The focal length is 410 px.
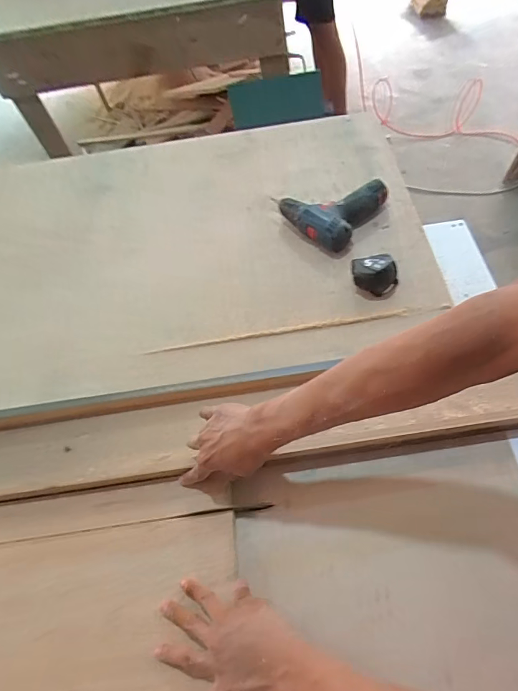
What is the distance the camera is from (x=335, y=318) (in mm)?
702

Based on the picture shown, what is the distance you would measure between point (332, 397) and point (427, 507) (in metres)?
0.244

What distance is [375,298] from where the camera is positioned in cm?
71.2

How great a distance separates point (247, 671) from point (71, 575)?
0.265 meters

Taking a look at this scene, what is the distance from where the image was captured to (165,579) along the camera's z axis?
49.0cm

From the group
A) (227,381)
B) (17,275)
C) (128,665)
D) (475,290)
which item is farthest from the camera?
(17,275)

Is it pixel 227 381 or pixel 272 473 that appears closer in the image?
pixel 272 473

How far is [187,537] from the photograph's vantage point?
51.7cm

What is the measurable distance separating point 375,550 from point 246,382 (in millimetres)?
300

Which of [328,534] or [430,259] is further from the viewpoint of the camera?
[430,259]

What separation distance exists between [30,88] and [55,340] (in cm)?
149.7

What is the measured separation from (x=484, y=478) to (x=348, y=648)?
0.900 feet

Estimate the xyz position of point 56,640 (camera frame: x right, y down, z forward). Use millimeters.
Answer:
(-233, 347, 473)

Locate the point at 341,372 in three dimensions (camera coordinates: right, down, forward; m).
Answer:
(0.083, 0.028, 0.392)

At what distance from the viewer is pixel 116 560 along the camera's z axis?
1.689ft

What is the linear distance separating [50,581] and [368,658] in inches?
15.66

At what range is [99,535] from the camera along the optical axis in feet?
1.772

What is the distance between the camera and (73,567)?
51.8 centimetres

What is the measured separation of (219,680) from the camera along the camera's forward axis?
1.258 ft

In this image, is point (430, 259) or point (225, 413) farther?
point (430, 259)

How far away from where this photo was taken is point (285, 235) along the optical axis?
33.70 inches

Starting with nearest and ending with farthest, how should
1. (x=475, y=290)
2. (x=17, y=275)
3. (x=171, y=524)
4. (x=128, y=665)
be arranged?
(x=128, y=665) → (x=171, y=524) → (x=475, y=290) → (x=17, y=275)

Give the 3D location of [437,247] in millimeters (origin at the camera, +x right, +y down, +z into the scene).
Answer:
(342, -180, 757)
